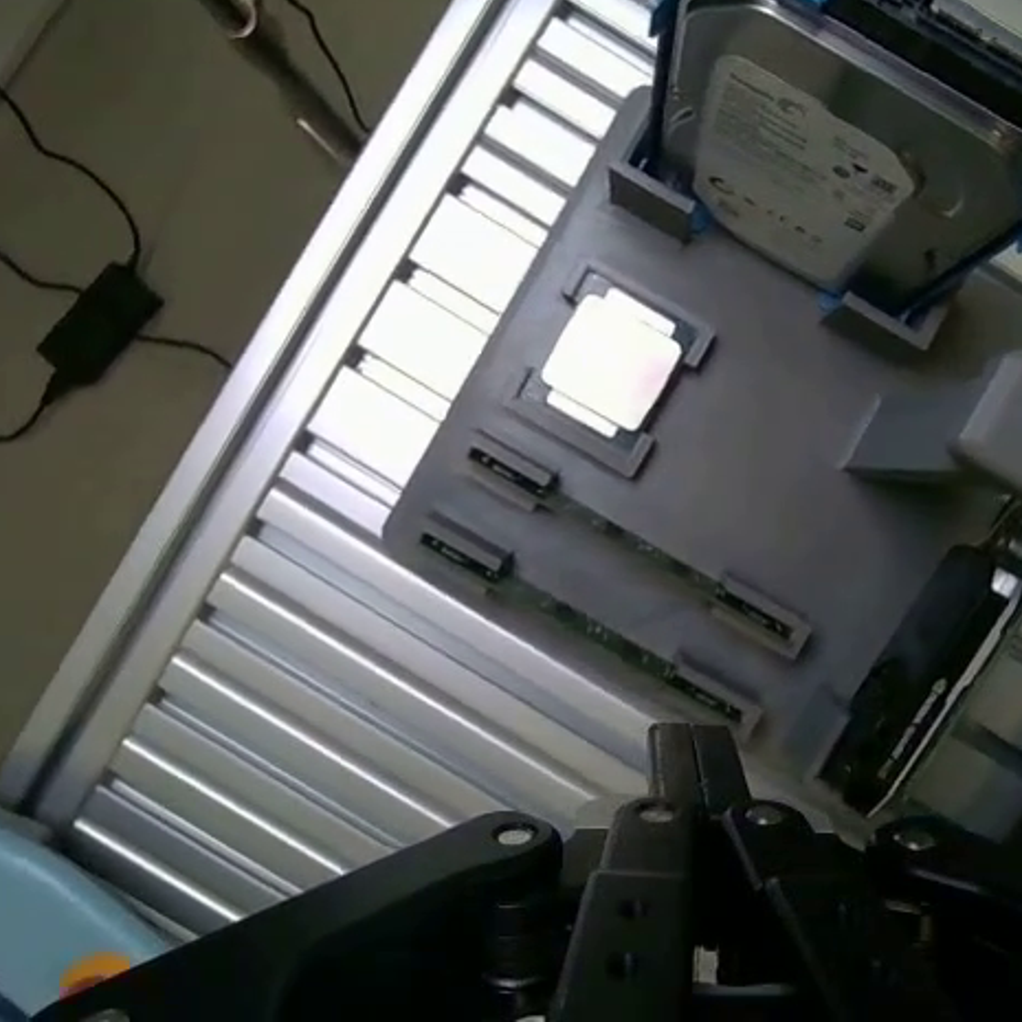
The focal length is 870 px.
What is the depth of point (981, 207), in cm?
21.5
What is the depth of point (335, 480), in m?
0.345
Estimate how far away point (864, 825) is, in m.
0.341
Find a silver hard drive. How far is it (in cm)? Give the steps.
Location: (873, 141)
Edge pixels: (677, 17), (1013, 225)
Size in pixels = √((1013 − 677)² + (225 − 17)²) = 395 px
True size ≈ 9.7 cm
Distance = focal length × true size ÷ size in pixels = 870 × 9.7 ÷ 395 = 21.4 cm
